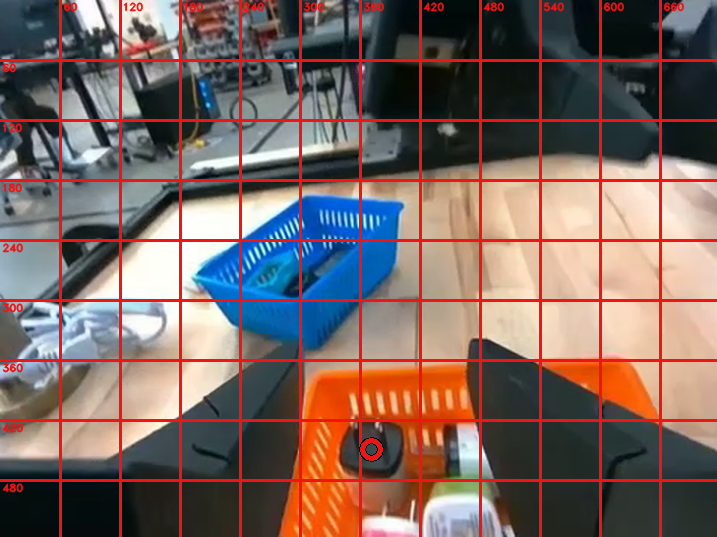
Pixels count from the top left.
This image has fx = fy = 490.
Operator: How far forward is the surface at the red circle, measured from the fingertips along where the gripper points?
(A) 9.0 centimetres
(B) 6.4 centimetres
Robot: A
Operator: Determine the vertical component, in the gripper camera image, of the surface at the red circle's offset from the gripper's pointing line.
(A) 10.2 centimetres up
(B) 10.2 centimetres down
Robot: B
